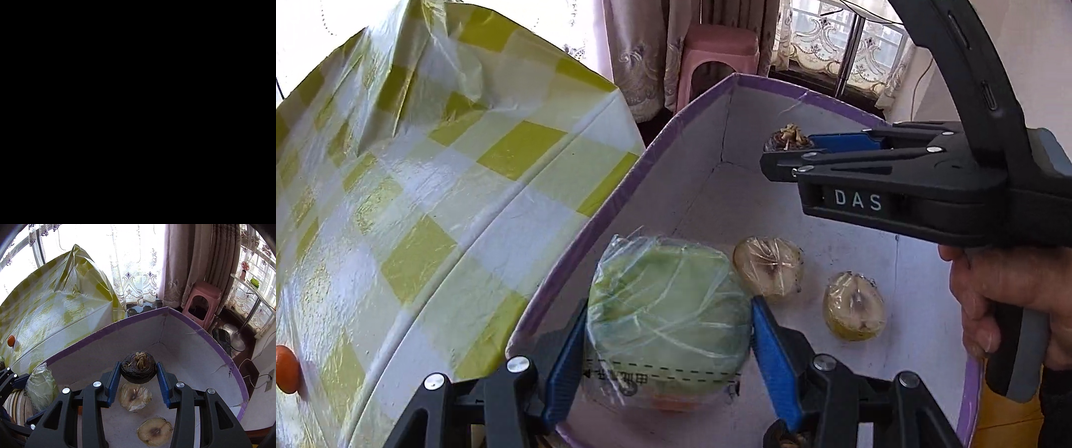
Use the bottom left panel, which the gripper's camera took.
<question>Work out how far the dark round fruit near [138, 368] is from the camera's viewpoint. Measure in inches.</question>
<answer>Roughly 4.2 in.</answer>
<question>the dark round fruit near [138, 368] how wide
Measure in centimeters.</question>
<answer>Roughly 3.9 cm.</answer>
